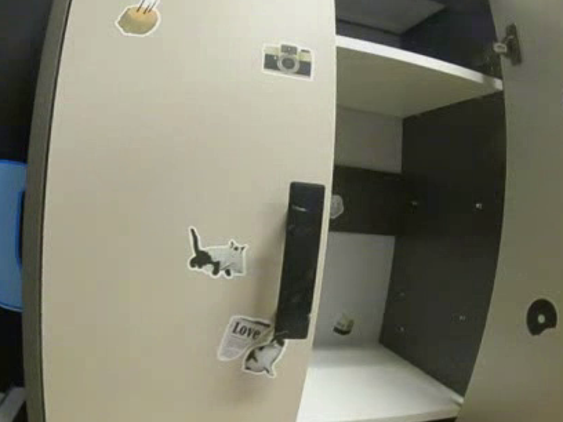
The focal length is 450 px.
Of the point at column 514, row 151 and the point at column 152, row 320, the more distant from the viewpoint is the point at column 514, row 151.
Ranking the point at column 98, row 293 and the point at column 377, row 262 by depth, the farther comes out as the point at column 377, row 262.
